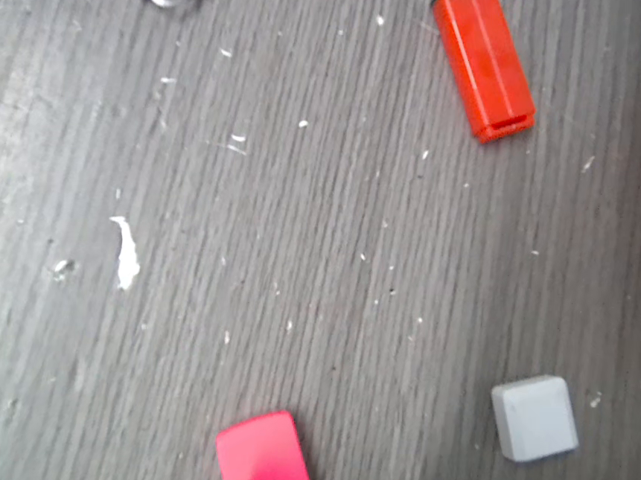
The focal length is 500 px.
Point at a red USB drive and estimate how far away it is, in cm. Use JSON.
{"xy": [476, 33], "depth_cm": 13.4}
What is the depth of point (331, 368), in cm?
12.3
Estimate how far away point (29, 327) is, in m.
0.11
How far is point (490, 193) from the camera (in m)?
0.14
